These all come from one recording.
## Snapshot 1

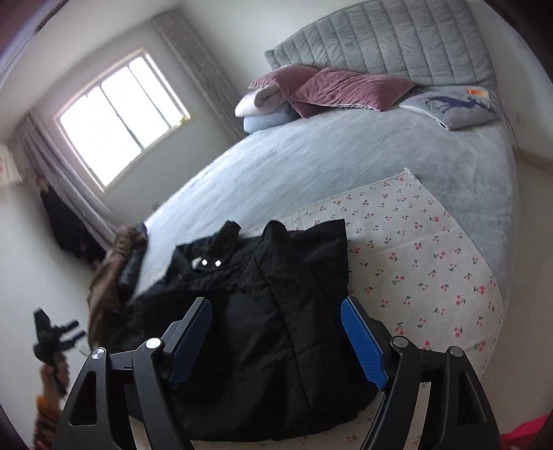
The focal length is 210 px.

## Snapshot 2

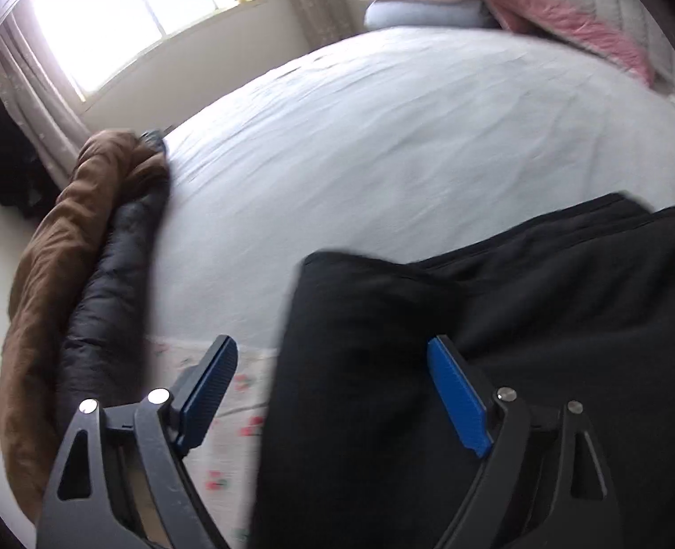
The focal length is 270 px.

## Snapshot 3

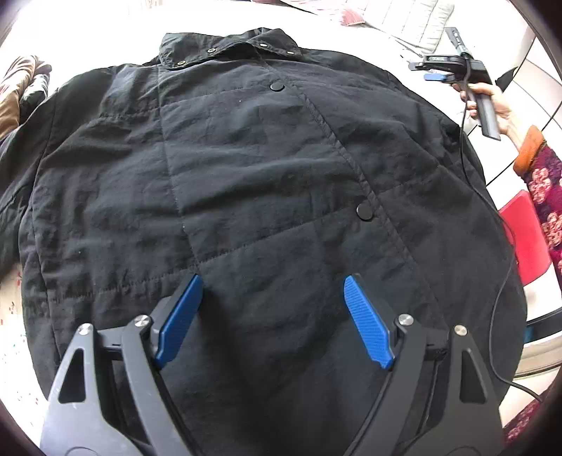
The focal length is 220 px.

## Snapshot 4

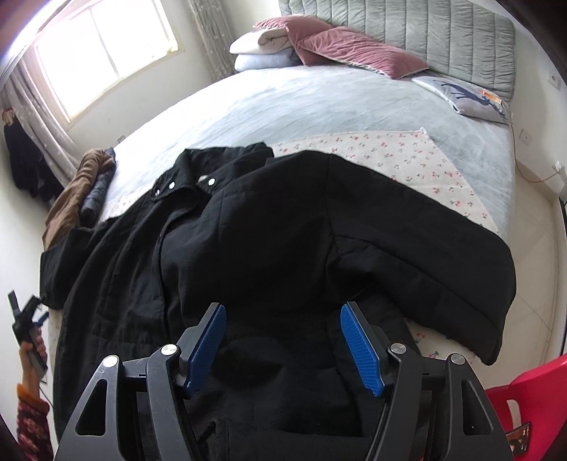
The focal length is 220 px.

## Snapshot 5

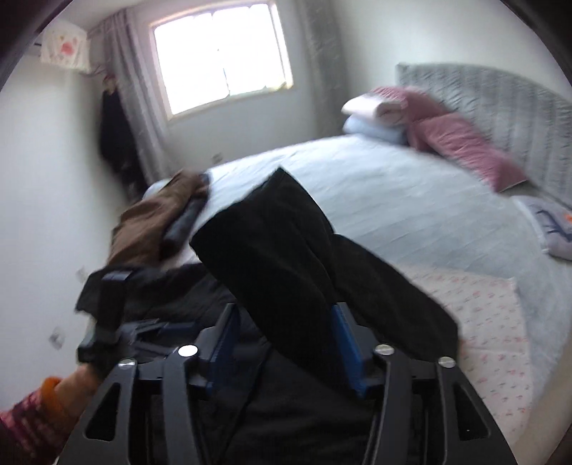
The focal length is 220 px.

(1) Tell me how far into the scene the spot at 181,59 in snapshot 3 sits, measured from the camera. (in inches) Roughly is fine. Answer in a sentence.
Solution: The distance from the camera to the spot at 181,59 in snapshot 3 is 8 inches.
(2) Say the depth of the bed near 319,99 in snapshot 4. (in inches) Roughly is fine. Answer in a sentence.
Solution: The bed near 319,99 in snapshot 4 lies at roughly 23 inches from the camera.
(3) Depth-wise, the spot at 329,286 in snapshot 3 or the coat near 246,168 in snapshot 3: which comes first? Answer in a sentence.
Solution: Out of the spot at 329,286 in snapshot 3 and the coat near 246,168 in snapshot 3, closest to the camera is the spot at 329,286 in snapshot 3.
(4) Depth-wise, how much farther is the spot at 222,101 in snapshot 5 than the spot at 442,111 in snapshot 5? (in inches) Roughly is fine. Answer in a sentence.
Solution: Depth-wise, the spot at 222,101 in snapshot 5 exceeds the spot at 442,111 in snapshot 5 by 35 inches.
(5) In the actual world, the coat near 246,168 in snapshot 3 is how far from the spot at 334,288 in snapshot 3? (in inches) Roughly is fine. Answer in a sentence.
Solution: The direct distance between the coat near 246,168 in snapshot 3 and the spot at 334,288 in snapshot 3 works out to 4 inches.
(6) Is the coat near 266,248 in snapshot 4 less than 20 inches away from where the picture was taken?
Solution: Yes
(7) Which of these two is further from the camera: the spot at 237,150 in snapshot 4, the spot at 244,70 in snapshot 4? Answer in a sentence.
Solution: Between the spot at 237,150 in snapshot 4 and the spot at 244,70 in snapshot 4, the greater distance from the camera belongs to the spot at 244,70 in snapshot 4.
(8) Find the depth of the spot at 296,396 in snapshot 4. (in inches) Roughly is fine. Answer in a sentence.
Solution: The scene depth at the spot at 296,396 in snapshot 4 is 7 inches.
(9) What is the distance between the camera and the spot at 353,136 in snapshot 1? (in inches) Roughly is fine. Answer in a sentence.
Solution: Measured from the camera, the spot at 353,136 in snapshot 1 is 28 inches away.
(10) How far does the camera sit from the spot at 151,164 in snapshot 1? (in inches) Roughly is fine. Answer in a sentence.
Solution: The camera sees the spot at 151,164 in snapshot 1 at a depth of 80 inches.
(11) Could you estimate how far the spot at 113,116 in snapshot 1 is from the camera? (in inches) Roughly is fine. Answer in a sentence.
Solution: Along the camera's viewing axis, the spot at 113,116 in snapshot 1 is 64 inches out.
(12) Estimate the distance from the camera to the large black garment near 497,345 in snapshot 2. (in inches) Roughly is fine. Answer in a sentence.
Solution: The large black garment near 497,345 in snapshot 2 has a depth from the camera of 5 inches.
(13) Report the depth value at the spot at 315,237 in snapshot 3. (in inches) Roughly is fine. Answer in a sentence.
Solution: The scene depth at the spot at 315,237 in snapshot 3 is 6 inches.
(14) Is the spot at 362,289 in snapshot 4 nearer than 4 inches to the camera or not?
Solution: No
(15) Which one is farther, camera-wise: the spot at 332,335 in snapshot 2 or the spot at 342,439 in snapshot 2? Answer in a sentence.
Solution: From the camera's viewpoint, the farther of the spot at 332,335 in snapshot 2 and the spot at 342,439 in snapshot 2 is the spot at 332,335 in snapshot 2.
